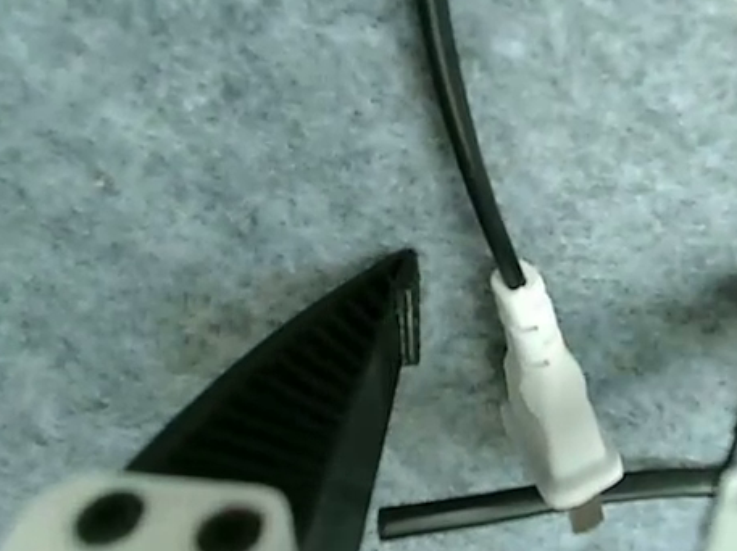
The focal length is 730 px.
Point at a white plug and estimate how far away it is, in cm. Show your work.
Location: (549, 387)
Edges: (490, 275), (587, 500)
Span in pixels = sqrt((587 - 490)**2 + (500 - 275)**2) = 245 px
Actual span ~ 4.0 cm
Depth = focal length * actual span / span in pixels = 730 * 4.0 / 245 = 11.9 cm
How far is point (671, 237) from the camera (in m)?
0.113
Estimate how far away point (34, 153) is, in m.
0.116
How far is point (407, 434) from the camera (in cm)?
14.8
